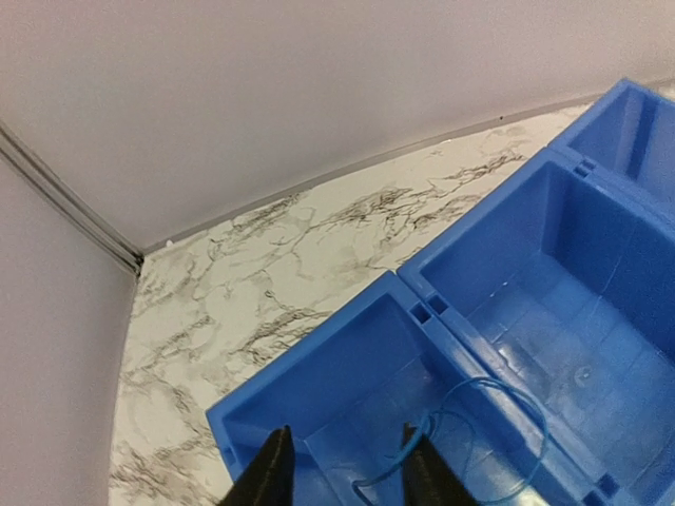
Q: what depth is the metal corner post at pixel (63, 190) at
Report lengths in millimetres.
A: about 433 mm
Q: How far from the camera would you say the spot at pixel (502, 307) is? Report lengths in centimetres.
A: about 28.6 cm
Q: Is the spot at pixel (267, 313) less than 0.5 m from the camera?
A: yes
